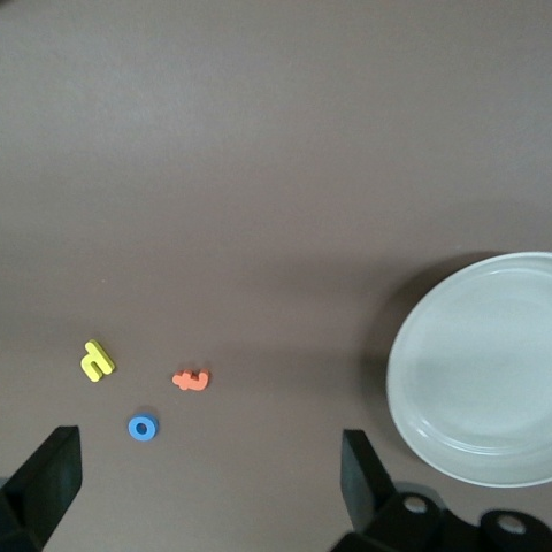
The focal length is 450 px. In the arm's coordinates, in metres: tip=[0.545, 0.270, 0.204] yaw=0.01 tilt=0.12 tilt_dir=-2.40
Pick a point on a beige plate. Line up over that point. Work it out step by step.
Beige plate: pixel (518, 380)
Going straight down, the gripper lands at: (252, 298)
Offset right in the image ≈ 0.219 m
Offset up in the image ≈ -0.067 m
Image right, in the arm's axes = (cos(yaw), sin(yaw)) = (cos(0.01), sin(0.01)) = (1.000, 0.010)
Image up, in the arm's axes = (-sin(yaw), cos(yaw)) = (-0.010, 1.000)
Move = offset right · image right + offset up · image up = 0.219 · (1.000, 0.010) + (-0.067) · (-0.010, 1.000) = (0.220, -0.065) m
New position = tip + move = (0.545, 0.270) + (0.220, -0.065) = (0.765, 0.205) m
Distance to move = √(0.220² + (-0.065)²) = 0.229 m
Lined up before moving (within 0.02 m)? 0.229 ≥ 0.02, so no
